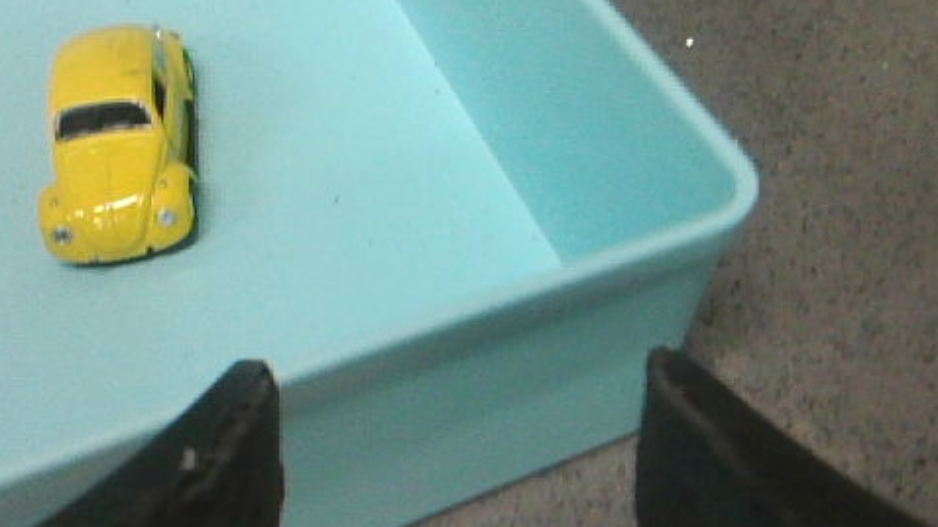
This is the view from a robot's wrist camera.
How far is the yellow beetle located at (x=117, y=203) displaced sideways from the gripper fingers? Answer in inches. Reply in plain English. Around 3.9 inches left.
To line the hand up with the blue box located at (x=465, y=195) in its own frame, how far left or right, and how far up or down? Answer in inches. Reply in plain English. Move the gripper 0.3 inches right and 1.6 inches down.
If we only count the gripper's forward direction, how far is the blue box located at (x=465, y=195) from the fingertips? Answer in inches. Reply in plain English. It's 8.0 inches.
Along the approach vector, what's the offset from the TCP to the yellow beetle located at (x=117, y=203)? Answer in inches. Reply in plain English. 7.1 inches from the fingertips.
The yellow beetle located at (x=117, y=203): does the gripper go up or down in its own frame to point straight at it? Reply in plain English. Move the gripper down.
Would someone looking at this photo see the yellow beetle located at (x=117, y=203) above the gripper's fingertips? Yes.
